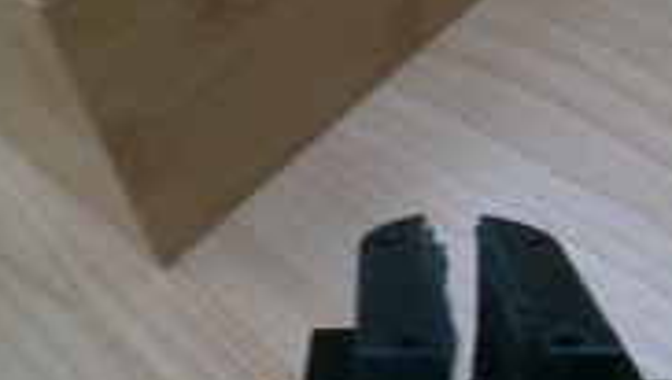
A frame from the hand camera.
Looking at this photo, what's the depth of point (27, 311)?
In camera coordinates, point (27, 311) has a depth of 174 millimeters.

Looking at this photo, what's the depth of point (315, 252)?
In camera coordinates, point (315, 252) has a depth of 178 millimeters.

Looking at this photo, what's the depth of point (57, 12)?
In camera coordinates, point (57, 12) has a depth of 123 millimeters.

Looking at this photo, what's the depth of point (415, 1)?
In camera coordinates, point (415, 1) has a depth of 198 millimeters.

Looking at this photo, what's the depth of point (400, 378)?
In camera coordinates, point (400, 378) has a depth of 73 millimeters.

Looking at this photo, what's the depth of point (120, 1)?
In camera coordinates, point (120, 1) has a depth of 131 millimeters.

